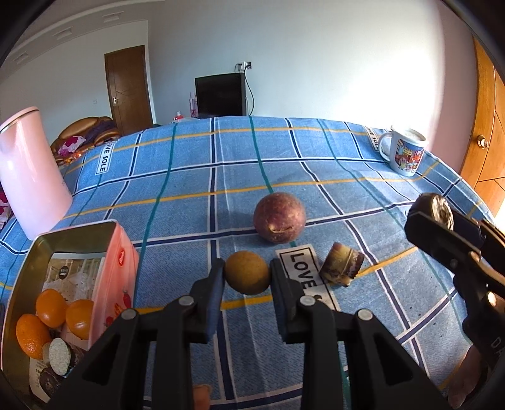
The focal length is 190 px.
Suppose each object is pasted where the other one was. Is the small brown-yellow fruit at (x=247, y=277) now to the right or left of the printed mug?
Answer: right
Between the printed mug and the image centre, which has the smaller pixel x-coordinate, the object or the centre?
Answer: the centre
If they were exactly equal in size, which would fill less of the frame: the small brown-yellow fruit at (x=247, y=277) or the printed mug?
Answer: the printed mug
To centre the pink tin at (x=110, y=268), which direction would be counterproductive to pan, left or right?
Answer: right
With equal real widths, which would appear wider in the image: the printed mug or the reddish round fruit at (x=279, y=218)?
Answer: the reddish round fruit
